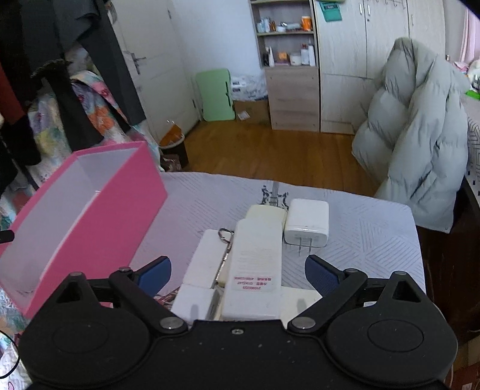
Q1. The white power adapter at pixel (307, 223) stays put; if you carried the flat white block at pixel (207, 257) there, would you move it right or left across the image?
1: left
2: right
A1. 2: right

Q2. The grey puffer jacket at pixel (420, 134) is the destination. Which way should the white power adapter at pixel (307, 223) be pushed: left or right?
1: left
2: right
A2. 2: right

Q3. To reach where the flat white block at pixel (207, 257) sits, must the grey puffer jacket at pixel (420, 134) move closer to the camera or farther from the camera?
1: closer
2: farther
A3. 1: closer

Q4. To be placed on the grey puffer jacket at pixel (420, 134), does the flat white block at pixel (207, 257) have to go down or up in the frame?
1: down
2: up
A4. 2: up

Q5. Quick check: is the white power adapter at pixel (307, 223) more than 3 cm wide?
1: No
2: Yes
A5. 2: Yes

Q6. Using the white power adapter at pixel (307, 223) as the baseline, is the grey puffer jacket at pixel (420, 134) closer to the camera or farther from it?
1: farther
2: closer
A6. 1: farther

